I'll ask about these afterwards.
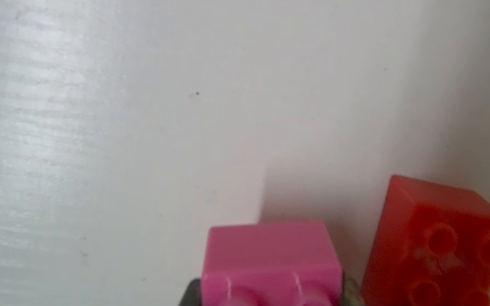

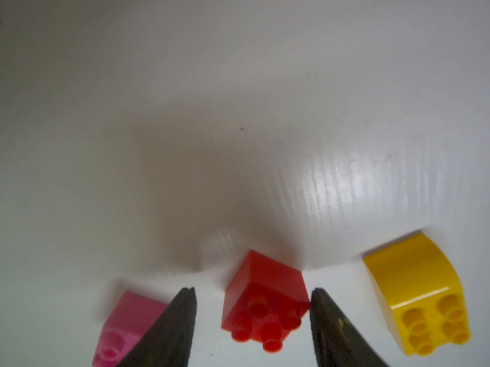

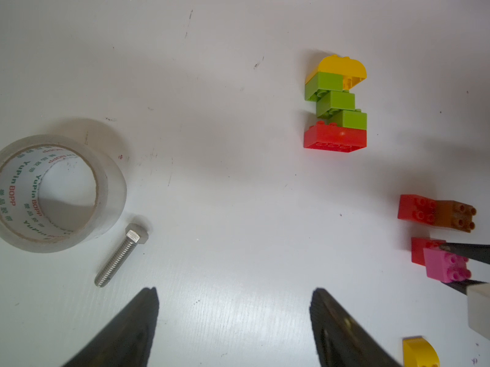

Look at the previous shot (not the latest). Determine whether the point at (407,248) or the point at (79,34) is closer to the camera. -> The point at (79,34).
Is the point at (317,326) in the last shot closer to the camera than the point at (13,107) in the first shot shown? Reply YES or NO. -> YES.
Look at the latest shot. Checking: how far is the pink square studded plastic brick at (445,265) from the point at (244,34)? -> 13.7 inches.
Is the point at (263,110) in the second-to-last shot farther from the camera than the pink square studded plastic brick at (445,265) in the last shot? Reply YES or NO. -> NO.
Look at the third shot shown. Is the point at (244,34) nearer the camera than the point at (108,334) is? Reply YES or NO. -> NO.
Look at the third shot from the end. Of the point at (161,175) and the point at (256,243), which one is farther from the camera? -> The point at (161,175).
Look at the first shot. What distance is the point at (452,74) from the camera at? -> 4.3 inches.
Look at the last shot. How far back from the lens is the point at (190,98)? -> 9.5 inches.
